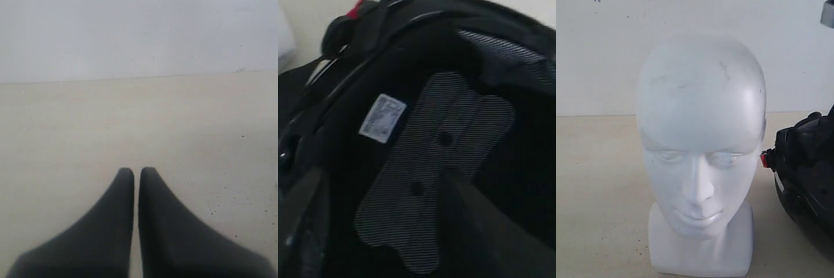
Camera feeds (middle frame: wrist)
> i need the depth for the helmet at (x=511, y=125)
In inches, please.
12.0
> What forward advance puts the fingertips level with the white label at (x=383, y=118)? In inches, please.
7.6
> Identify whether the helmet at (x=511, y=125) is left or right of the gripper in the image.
right
